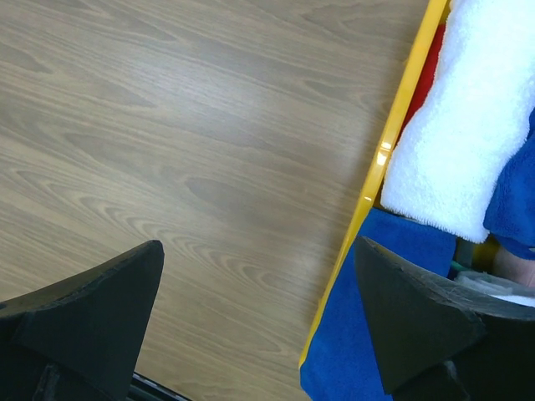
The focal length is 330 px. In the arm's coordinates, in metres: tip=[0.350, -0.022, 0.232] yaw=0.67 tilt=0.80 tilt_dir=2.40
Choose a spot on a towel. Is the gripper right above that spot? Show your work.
Towel: pixel (456, 146)
Where the gripper would land: (297, 203)
Error right in the picture: about 0.116 m
Error up in the picture: about 0.048 m
Picture right, in the arm's axes = (cos(yaw), sin(yaw)) = (cos(0.67), sin(0.67)) = (0.784, 0.621)
Picture up, in the arm's axes = (-sin(yaw), cos(yaw)) = (-0.621, 0.784)
Move = error right * picture right + error up * picture up = 0.116 * (0.784, 0.621) + 0.048 * (-0.621, 0.784) = (0.061, 0.110) m
New position = tip + move = (0.350, -0.022) + (0.061, 0.110) = (0.411, 0.088) m
Distance to move = sqrt(0.061^2 + 0.110^2) = 0.126 m
Lined up (within 0.02 m)? 0.126 >= 0.02, so no
